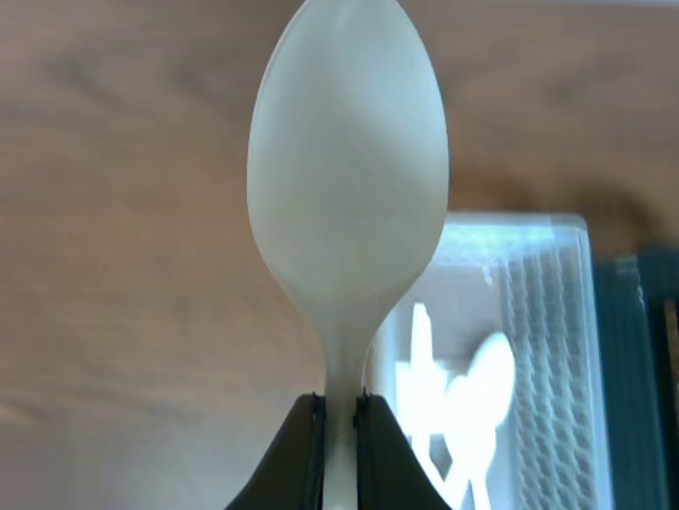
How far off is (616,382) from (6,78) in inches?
19.91

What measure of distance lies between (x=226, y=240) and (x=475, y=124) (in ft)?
0.713

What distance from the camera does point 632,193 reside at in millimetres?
386

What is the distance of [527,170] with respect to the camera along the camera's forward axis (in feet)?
1.235

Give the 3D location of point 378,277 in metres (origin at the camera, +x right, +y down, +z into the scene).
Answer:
(0.007, 0.004, 0.082)

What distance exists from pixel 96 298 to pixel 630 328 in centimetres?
39.7

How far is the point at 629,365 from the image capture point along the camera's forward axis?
1.169ft

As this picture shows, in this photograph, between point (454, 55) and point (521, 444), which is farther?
point (454, 55)

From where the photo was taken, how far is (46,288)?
31.7cm

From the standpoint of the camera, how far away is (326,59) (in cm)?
7.8

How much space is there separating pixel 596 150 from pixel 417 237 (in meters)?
0.374

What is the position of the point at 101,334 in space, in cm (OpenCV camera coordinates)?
(-16.4, 5.4, 31.8)

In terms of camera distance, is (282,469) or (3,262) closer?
(282,469)

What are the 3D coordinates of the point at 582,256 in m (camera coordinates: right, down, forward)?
(0.142, 0.001, 0.274)

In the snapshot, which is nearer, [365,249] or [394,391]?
[365,249]

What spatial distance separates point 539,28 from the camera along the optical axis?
0.396 m

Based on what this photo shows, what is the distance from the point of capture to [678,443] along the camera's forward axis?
0.342 metres

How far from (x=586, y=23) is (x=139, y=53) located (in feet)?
1.221

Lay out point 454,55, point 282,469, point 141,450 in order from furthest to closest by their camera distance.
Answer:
point 454,55 > point 141,450 > point 282,469

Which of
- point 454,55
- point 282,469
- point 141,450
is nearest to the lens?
point 282,469

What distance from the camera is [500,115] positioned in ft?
1.246

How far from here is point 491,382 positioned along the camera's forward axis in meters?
0.342

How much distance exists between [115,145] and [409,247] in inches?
12.55
